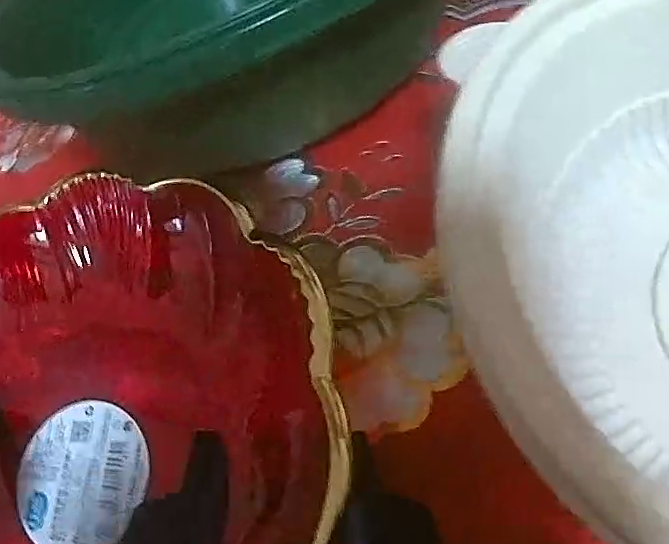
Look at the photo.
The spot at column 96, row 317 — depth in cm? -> 16.1
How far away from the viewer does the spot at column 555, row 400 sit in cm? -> 7.9
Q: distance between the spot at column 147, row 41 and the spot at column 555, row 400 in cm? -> 22.7
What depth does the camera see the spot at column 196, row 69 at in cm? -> 12.8
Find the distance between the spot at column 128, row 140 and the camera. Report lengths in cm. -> 16.3
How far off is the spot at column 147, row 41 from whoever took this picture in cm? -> 24.2
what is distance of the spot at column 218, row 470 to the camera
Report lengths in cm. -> 9.9
